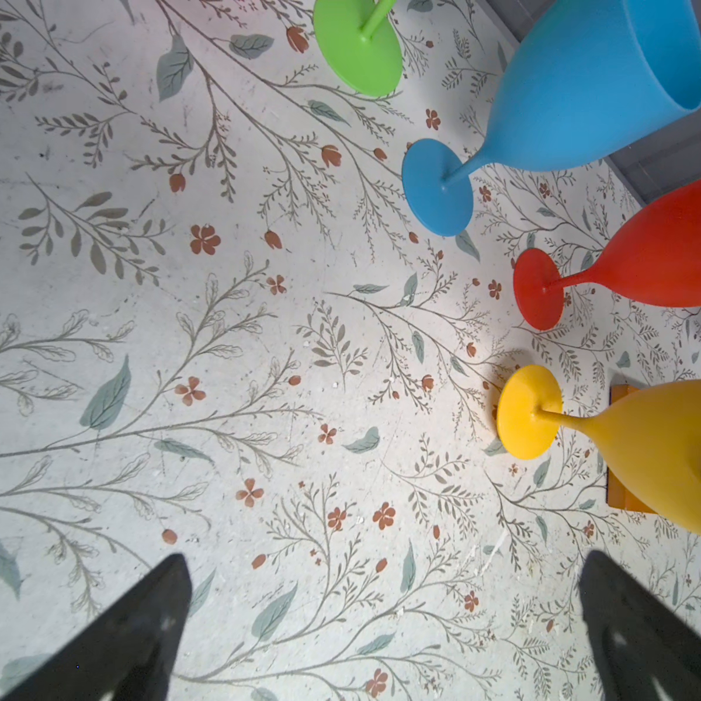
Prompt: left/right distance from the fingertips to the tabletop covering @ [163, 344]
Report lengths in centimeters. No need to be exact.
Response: 11 left

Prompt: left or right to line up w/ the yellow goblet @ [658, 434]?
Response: right

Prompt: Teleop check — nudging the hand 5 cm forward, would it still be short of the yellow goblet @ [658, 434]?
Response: Yes.

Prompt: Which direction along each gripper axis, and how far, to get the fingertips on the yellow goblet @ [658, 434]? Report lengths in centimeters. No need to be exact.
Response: 15 right, 5 down and 11 forward

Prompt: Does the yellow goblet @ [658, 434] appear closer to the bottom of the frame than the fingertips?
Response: No.

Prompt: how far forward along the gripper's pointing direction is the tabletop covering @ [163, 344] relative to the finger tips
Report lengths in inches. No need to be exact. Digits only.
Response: 5

